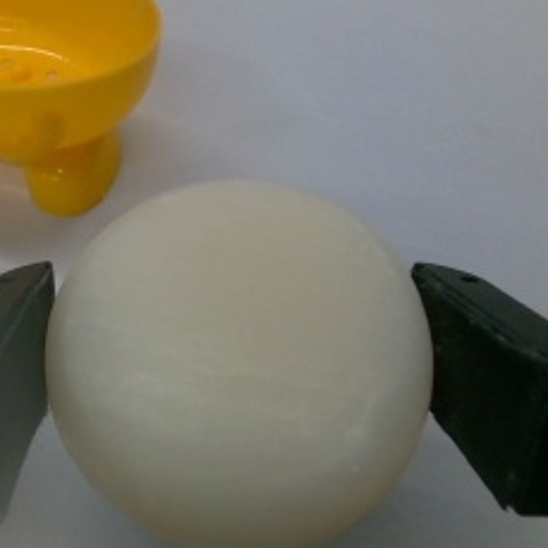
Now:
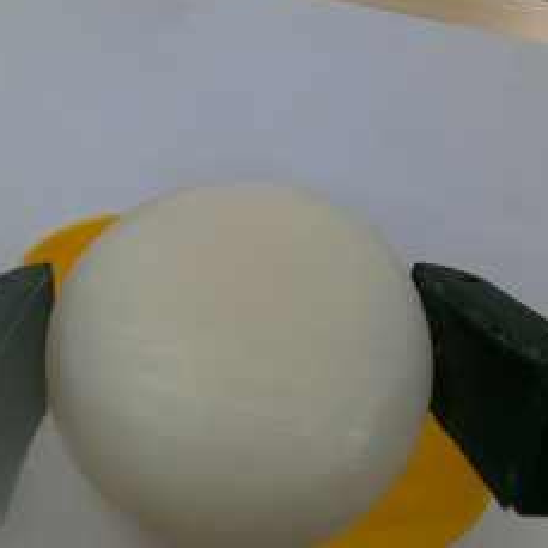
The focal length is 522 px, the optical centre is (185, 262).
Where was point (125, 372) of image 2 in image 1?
moved
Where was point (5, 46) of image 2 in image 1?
out of view
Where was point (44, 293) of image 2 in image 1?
on the gripper
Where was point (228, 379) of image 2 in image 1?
moved
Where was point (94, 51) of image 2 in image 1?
out of view
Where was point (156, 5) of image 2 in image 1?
out of view
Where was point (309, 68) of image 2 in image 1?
out of view
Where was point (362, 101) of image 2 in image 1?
out of view
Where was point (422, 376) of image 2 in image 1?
on the gripper
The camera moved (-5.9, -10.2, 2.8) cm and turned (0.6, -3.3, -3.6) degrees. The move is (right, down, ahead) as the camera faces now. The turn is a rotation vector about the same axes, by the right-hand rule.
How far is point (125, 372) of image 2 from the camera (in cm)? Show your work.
Match in image 1: it moved, so can't triangulate
Depth by eye ≈ 7.0 cm
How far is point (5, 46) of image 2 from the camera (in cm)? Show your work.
Match in image 1: out of view, so can't triangulate
Depth by eye ≈ 32.0 cm
